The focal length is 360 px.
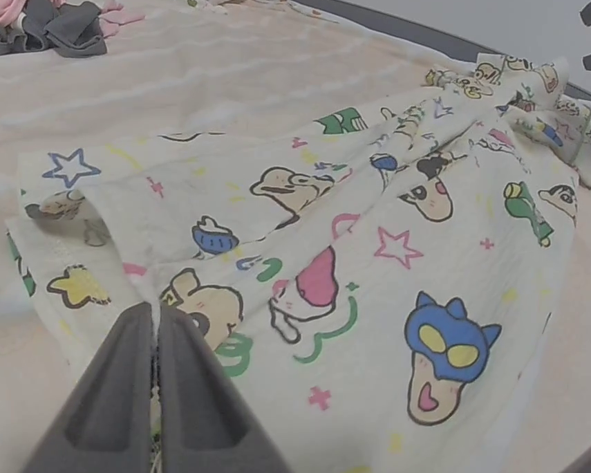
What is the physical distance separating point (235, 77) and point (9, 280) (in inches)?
10.39

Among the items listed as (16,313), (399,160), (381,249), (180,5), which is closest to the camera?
(16,313)

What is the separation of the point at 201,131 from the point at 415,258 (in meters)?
0.15

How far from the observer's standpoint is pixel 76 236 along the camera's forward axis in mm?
122

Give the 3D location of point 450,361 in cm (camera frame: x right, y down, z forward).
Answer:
(6.1, 4.9, 14.6)

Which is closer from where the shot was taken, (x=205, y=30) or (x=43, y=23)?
(x=43, y=23)

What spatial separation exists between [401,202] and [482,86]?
9.23 inches

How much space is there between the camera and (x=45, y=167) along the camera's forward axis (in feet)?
0.46

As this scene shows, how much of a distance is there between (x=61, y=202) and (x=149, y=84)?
0.631 ft

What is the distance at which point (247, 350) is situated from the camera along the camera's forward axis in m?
0.12

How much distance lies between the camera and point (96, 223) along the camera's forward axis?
12.6 cm

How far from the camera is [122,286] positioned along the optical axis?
0.386 feet

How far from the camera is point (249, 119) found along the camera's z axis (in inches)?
9.96

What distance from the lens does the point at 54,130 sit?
18.7 centimetres

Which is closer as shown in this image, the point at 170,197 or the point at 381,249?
the point at 170,197

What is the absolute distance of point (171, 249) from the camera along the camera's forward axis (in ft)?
0.41

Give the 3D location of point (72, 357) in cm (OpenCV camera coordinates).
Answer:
(-7.0, 4.6, 10.8)

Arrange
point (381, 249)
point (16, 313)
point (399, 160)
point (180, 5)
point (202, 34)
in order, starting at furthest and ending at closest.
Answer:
1. point (180, 5)
2. point (202, 34)
3. point (399, 160)
4. point (381, 249)
5. point (16, 313)

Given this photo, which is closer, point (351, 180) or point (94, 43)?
point (351, 180)

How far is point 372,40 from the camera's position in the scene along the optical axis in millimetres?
526

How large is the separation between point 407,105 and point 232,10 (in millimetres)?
423

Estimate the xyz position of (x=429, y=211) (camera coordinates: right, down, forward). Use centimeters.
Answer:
(7.3, -1.1, 20.4)
